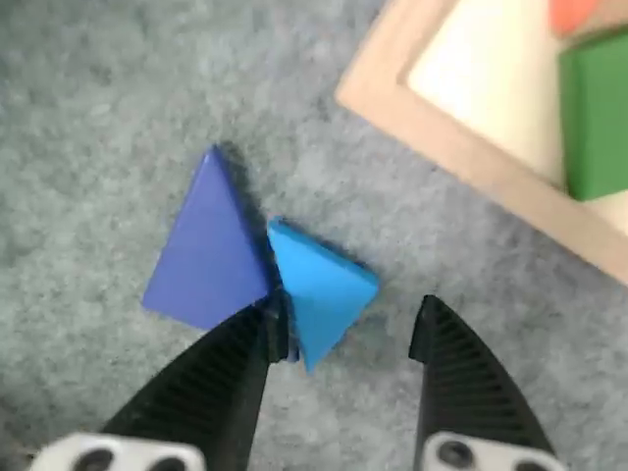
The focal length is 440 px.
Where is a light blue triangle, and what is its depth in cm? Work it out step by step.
Location: (320, 285)
Endpoints: (289, 294), (372, 271)
Span in the image = sqrt((372 - 289)^2 + (294 - 271)^2) = 86 px
Actual span ≈ 2.3 cm
Distance = focal length * actual span / span in the image = 440 * 2.3 / 86 = 11.8 cm
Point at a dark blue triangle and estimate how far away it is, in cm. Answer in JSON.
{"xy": [205, 251], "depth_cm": 11.1}
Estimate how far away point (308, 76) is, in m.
0.104
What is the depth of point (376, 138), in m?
0.110
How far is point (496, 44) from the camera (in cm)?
10.0
